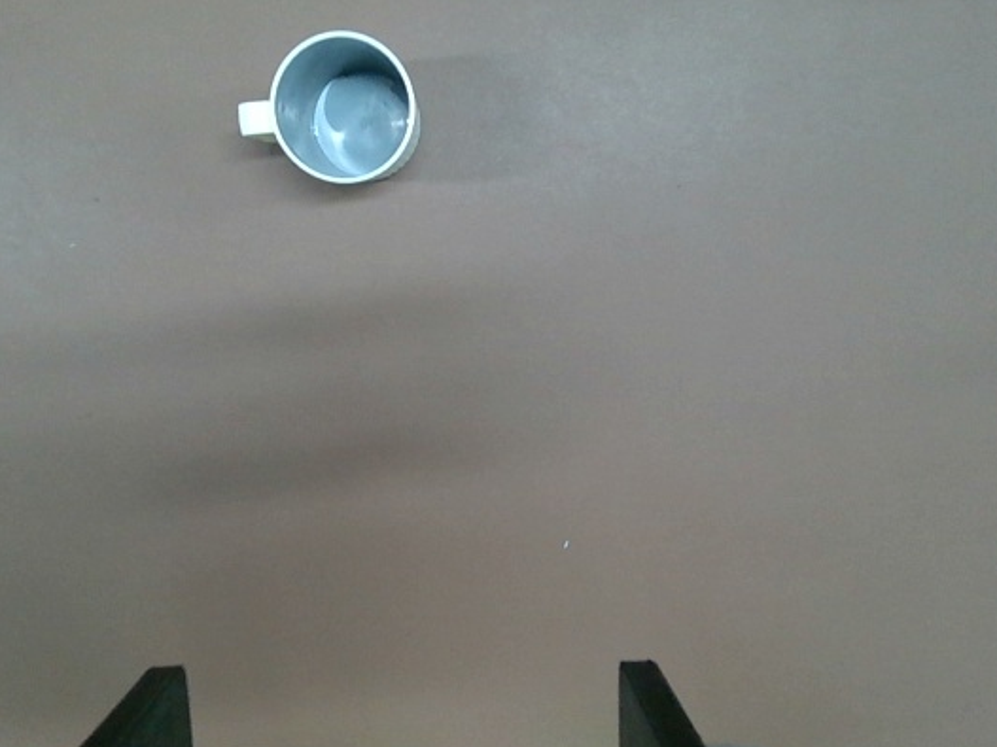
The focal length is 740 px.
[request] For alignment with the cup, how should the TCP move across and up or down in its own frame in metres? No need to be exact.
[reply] 0.06 to the left / 0.22 up
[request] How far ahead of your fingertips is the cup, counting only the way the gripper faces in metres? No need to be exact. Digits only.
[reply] 0.37
